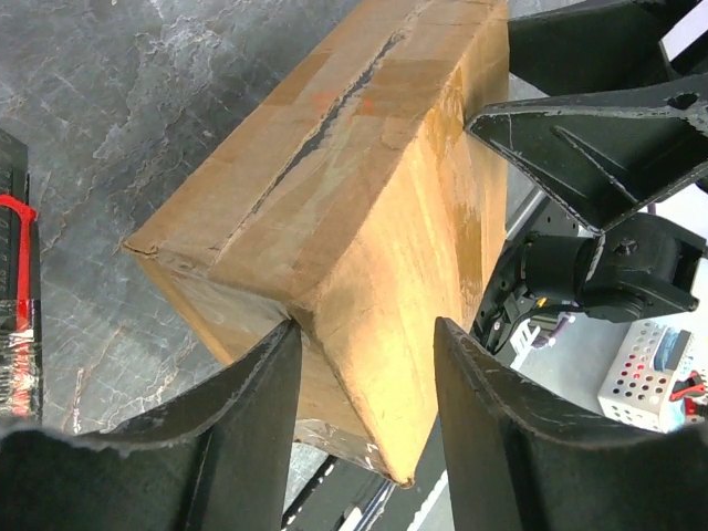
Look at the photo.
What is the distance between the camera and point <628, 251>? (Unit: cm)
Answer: 37.4 cm
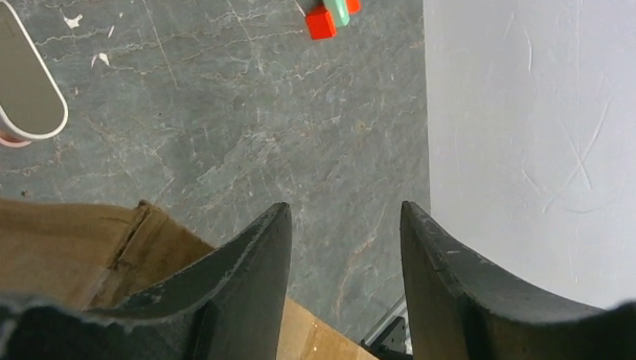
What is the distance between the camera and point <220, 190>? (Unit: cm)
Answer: 35.6 cm
